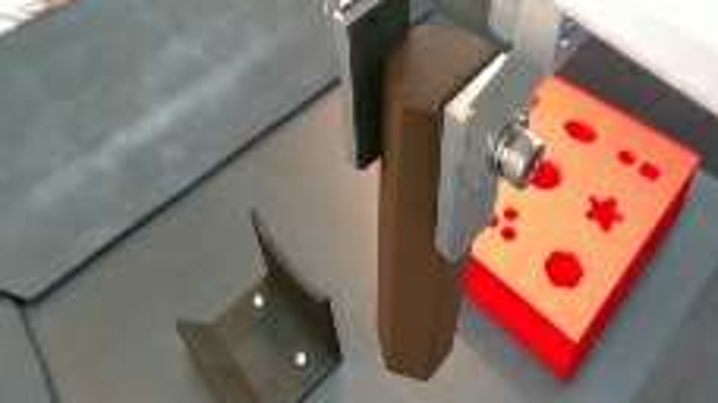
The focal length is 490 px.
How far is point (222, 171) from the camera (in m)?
0.627
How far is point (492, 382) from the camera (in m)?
0.447
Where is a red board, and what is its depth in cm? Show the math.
Location: (555, 259)
Edges: (511, 330), (626, 117)
Apparent size = √((626 - 511)² + (330 - 117)²) = 242 px
True size ≈ 23.3 cm
Depth = focal length × true size / apparent size = 490 × 23.3 / 242 = 47.2 cm
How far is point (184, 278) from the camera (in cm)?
54.3
